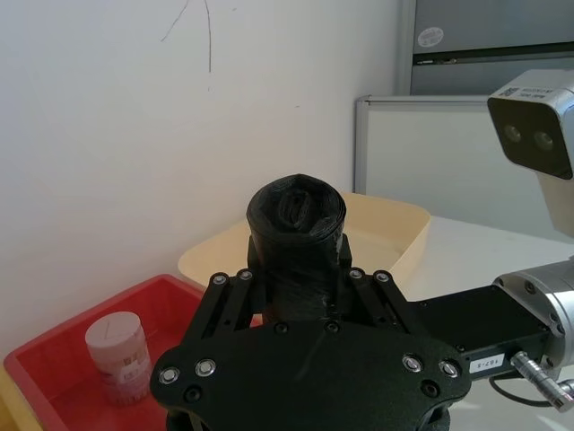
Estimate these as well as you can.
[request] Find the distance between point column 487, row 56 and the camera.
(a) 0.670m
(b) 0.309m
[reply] a
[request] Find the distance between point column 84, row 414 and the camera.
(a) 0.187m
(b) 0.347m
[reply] b
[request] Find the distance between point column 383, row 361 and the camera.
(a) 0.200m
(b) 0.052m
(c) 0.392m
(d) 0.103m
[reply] d
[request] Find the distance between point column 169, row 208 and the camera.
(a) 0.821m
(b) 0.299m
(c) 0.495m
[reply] c
